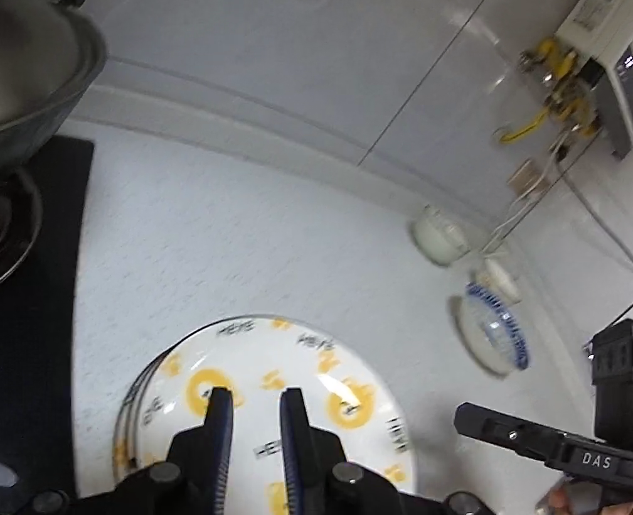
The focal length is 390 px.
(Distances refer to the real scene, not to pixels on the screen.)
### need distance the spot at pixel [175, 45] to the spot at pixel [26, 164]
Around 23 cm.

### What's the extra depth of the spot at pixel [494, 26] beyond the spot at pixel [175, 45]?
Around 10 cm.

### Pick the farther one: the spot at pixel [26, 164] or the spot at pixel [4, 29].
The spot at pixel [26, 164].

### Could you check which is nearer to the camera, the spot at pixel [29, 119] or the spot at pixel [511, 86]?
The spot at pixel [29, 119].

